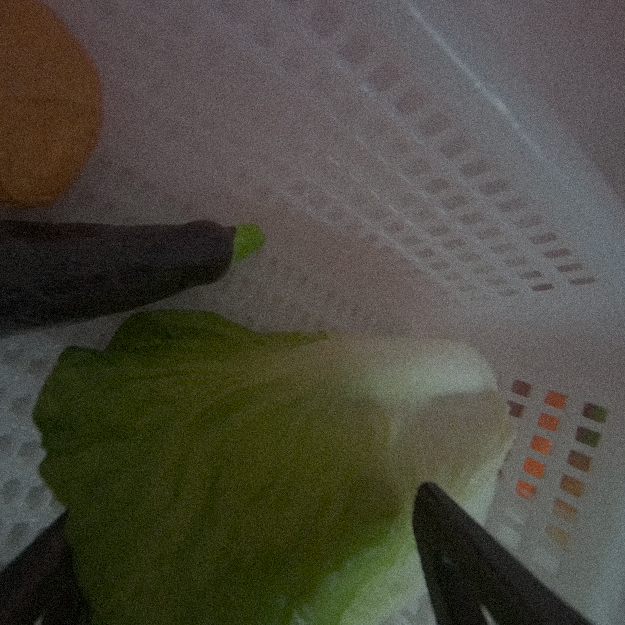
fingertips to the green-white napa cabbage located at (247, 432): 3 millimetres left, 22 millimetres up, 4 millimetres forward.
